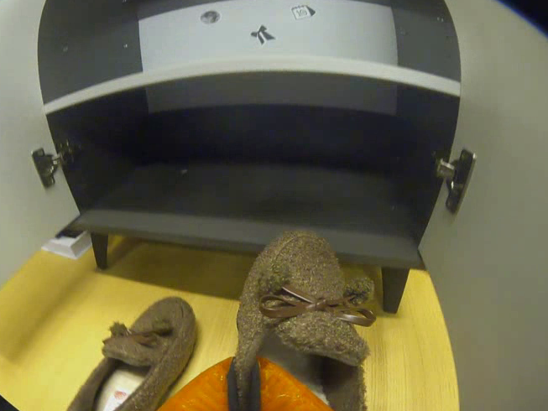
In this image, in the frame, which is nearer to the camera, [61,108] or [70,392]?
[70,392]

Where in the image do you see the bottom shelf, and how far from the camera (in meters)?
(251, 236), 0.272 meters

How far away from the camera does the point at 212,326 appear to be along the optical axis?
285 mm

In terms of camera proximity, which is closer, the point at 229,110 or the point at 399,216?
the point at 399,216

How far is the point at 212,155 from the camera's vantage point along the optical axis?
50.9cm

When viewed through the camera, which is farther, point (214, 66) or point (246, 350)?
point (214, 66)

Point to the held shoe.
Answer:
(303, 303)

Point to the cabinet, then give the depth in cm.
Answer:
[242,193], 36.1 cm

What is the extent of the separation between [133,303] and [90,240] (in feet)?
0.680

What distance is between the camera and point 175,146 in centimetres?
50.9

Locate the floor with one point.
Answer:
(57,328)

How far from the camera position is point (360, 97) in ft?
1.417

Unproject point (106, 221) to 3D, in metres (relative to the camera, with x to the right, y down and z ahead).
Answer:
(-0.214, 0.016, 0.297)

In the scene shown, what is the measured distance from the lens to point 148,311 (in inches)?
9.63

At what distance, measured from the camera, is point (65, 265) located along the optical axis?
36.8 cm

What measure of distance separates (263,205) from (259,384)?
9.89 inches

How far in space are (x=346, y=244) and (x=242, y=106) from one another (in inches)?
13.53

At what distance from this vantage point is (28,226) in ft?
0.718

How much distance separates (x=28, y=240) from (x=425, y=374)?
1.679 feet

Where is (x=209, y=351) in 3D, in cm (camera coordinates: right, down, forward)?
(-7.0, 18.4, 25.2)

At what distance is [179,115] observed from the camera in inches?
18.84
